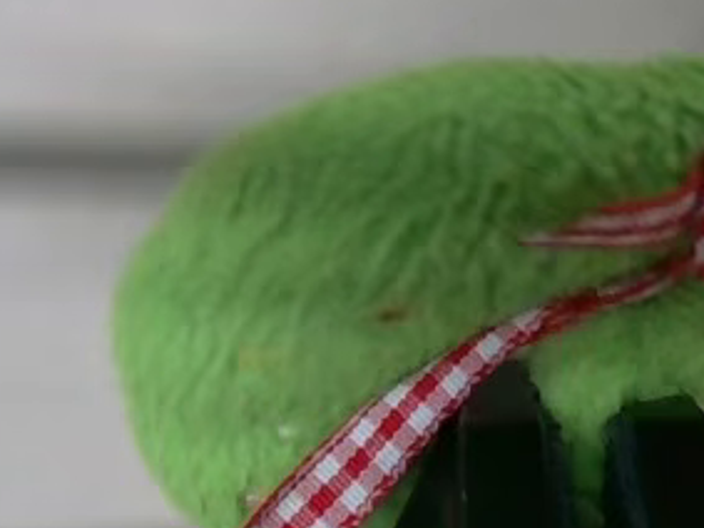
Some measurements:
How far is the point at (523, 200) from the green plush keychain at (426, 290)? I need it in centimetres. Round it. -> The distance of the point at (523, 200) from the green plush keychain at (426, 290) is about 1 cm.
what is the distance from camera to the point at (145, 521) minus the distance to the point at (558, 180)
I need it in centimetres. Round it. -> The point at (145, 521) is farther from the camera than the point at (558, 180) by 2 cm.
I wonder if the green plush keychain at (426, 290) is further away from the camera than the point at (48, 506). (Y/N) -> N.
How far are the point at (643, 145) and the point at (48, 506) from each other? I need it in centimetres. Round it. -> The distance separating the point at (643, 145) and the point at (48, 506) is roughly 7 cm.
